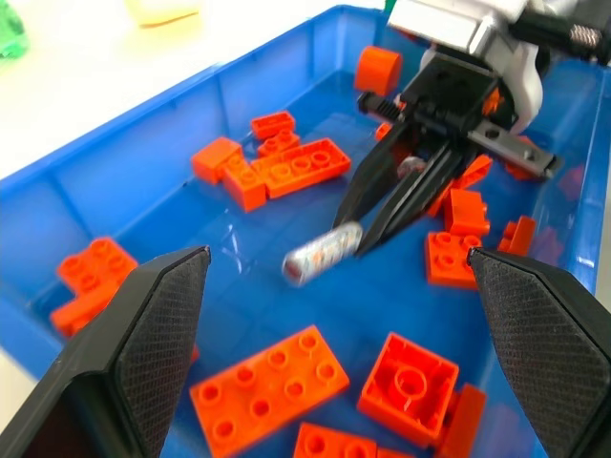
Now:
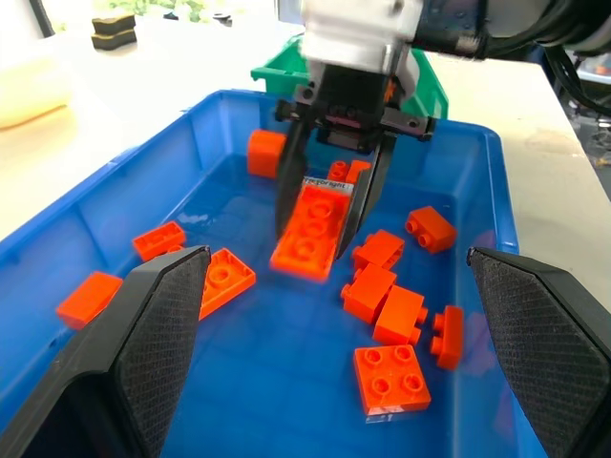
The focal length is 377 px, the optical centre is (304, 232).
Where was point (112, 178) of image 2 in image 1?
[245, 61]
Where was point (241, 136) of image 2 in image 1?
[352, 52]
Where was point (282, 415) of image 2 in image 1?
[356, 268]
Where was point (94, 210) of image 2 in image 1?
[229, 85]
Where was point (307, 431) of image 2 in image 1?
[375, 283]
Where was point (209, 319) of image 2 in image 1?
[306, 191]
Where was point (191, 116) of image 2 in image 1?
[313, 24]
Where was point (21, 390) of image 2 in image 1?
[161, 211]
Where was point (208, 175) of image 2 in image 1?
[318, 83]
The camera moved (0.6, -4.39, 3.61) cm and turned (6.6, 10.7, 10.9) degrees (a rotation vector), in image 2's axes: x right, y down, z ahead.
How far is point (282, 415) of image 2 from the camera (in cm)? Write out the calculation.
Match in image 1: (356, 268)
Lens distortion: small
With the camera's turn undone = (356, 268) rotated by (-6.6, -10.7, -10.9) degrees = (296, 308)
Shift in y = 308 − 415 = -107 px
Pixels from centre = 308 − 232 = 76 px
Depth = (focal length × move down − pixels from centre × move ahead) ÷ shift = (377 × (-4.39) − 76 × 3.61) ÷ (-107) = (-1655.03 − 274.36) ÷ (-107) = -1929.39 ÷ (-107) = 18.0 cm
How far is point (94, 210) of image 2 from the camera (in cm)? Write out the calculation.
Match in image 1: (229, 85)
Lens distortion: small
With the camera's turn undone = (229, 85) rotated by (-6.6, -10.7, -10.9) degrees = (133, 149)
Shift in y = 149 − 210 = -61 px
Pixels from centre = 149 − 232 = -83 px
Depth = (focal length × move down − pixels from centre × move ahead) ÷ shift = (377 × (-4.39) − (-83) × 3.61) ÷ (-61) = (-1655.03 − (-299.63)) ÷ (-61) = -1355.4 ÷ (-61) = 22.2 cm
